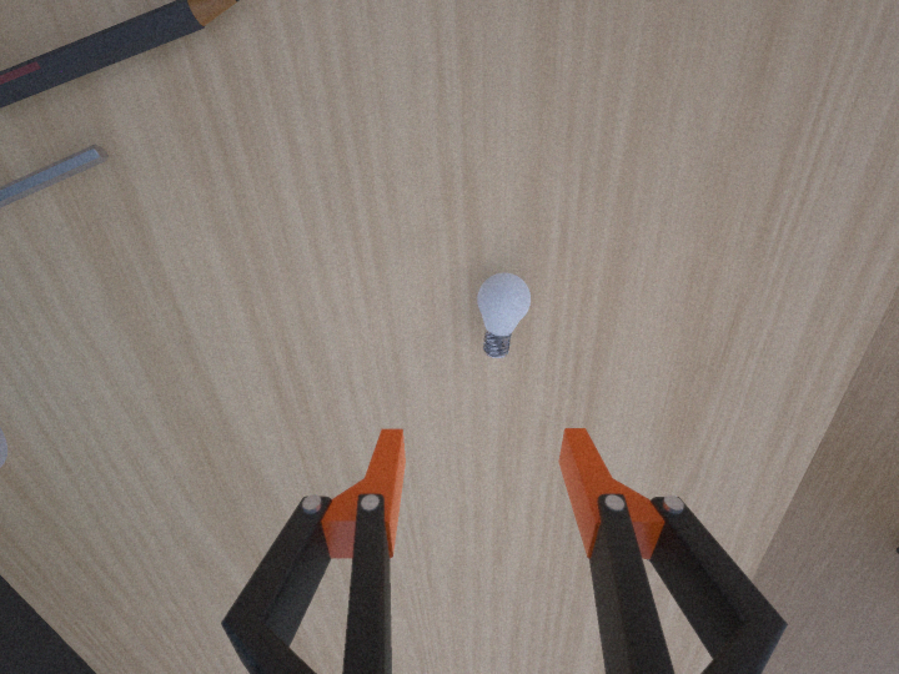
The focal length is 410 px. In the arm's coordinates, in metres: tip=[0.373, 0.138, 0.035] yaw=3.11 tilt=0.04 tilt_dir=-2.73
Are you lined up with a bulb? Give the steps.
Bulb: pixel (502, 311)
Spot straight below the gripper: (464, 320)
Offset right in the image ≈ 0.015 m
Offset up in the image ≈ 0.017 m
Image right, in the arm's axes = (cos(yaw), sin(yaw)) = (cos(3.11), sin(3.11)) = (-1.000, 0.032)
Image up, in the arm's axes = (-sin(yaw), cos(yaw)) = (-0.032, -1.000)
Move = offset right · image right + offset up · image up = 0.015 · (-1.000, 0.032) + 0.017 · (-0.032, -1.000) = (-0.016, -0.017) m
New position = tip + move = (0.373, 0.138) + (-0.016, -0.017) = (0.357, 0.121) m
Distance to move = √((-0.016)² + (-0.017)²) = 0.023 m
Lined up (within 0.02 m)? 0.023 ≥ 0.02, so no
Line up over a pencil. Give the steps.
Pencil: pixel (108, 48)
Spot straight below the gripper: (464, 320)
Offset right in the image ≈ -0.133 m
Offset up in the image ≈ 0.120 m
Image right, in the arm's axes = (cos(yaw), sin(yaw)) = (cos(3.11), sin(3.11)) = (-1.000, 0.032)
Image up, in the arm's axes = (-sin(yaw), cos(yaw)) = (-0.032, -1.000)
Move = offset right · image right + offset up · image up = -0.133 · (-1.000, 0.032) + 0.120 · (-0.032, -1.000) = (0.129, -0.124) m
New position = tip + move = (0.373, 0.138) + (0.129, -0.124) = (0.502, 0.014) m
Distance to move = √(0.129² + (-0.124)²) = 0.179 m
Lined up before moving (within 0.02 m)? 0.179 ≥ 0.02, so no
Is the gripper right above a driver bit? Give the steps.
Driver bit: pixel (53, 174)
Spot straight below the gripper: (464, 320)
Offset right in the image ≈ -0.175 m
Offset up in the image ≈ 0.077 m
Image right, in the arm's axes = (cos(yaw), sin(yaw)) = (cos(3.11), sin(3.11)) = (-1.000, 0.032)
Image up, in the arm's axes = (-sin(yaw), cos(yaw)) = (-0.032, -1.000)
Move = offset right · image right + offset up · image up = -0.175 · (-1.000, 0.032) + 0.077 · (-0.032, -1.000) = (0.173, -0.083) m
New position = tip + move = (0.373, 0.138) + (0.173, -0.083) = (0.546, 0.055) m
Distance to move = √(0.173² + (-0.083)²) = 0.192 m
Lined up (within 0.02 m)? 0.192 ≥ 0.02, so no
